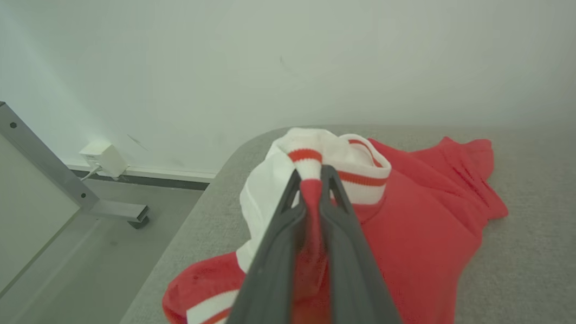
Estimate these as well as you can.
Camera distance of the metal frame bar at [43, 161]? 58.6 centimeters.
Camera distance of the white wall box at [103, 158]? 70.4 centimeters.
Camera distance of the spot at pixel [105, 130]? 67.6 centimeters.
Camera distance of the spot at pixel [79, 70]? 57.9 centimeters.
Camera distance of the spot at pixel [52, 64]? 59.1 centimeters.
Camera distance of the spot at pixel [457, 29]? 33.6 centimeters.
